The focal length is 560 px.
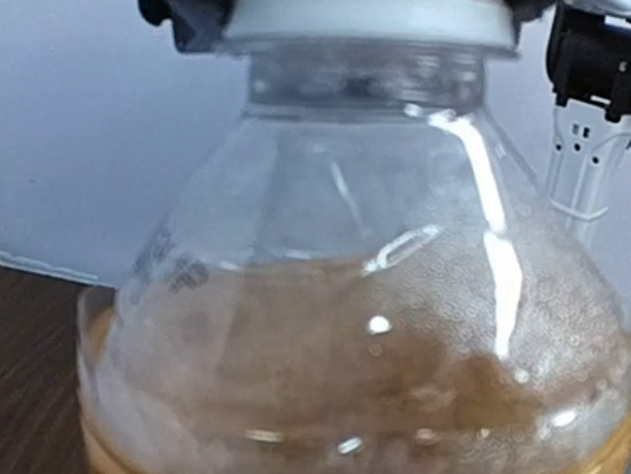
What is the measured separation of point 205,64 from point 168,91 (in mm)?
60

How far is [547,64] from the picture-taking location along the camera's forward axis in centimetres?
41.8

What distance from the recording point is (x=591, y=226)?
0.427m

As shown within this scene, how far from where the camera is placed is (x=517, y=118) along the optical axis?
664 millimetres

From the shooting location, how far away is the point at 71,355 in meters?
0.597

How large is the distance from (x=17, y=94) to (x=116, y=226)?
23.9 centimetres

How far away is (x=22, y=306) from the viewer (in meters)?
0.673

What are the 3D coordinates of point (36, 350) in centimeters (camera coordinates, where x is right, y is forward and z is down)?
(-32.5, 59.5, 13.1)

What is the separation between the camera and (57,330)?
25.14 inches

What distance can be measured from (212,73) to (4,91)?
327 millimetres

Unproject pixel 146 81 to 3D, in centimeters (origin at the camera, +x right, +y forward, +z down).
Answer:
(-21.6, 67.9, -19.5)

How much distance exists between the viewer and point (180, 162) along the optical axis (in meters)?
0.713

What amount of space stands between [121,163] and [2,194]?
0.226m

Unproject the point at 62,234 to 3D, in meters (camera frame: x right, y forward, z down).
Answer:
(-0.374, 0.782, -0.002)

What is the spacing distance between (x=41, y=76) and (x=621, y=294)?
2.823 ft

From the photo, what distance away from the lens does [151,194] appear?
0.735 meters

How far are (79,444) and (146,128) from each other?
0.401m

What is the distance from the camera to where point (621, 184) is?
65.0 cm
